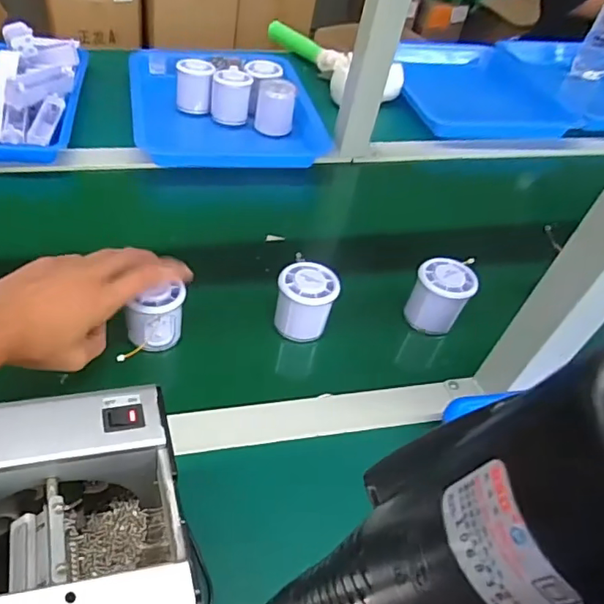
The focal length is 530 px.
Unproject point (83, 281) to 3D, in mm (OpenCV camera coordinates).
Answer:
(-172, -14, 399)

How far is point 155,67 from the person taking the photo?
94.2 cm

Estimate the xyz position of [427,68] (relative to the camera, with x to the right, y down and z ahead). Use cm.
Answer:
(24.0, -46.0, 124.4)

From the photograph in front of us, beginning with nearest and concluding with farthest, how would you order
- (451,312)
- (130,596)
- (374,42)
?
(130,596) < (451,312) < (374,42)

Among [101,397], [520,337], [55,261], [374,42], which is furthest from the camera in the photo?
[374,42]

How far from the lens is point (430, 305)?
1.880ft

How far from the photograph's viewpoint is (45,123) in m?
0.73

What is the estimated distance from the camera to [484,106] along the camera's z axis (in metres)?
1.24

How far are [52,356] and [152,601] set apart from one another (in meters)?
0.25

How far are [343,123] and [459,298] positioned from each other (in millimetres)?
356

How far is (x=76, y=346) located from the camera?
40.5 cm

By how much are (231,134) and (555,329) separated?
1.975 feet

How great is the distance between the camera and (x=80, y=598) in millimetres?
193

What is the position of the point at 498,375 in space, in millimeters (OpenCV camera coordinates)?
(170, 71, 500)

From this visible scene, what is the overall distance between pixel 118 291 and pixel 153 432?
0.19 metres

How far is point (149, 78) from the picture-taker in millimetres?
916

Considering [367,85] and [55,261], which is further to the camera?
[367,85]

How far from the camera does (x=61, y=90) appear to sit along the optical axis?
2.509 ft

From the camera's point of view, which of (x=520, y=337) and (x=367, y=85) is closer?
(x=520, y=337)

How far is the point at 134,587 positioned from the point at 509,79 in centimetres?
124.3

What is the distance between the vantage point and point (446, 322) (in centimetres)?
58.2

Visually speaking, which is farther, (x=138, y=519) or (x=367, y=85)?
(x=367, y=85)

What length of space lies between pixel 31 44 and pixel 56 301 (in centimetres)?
63.0
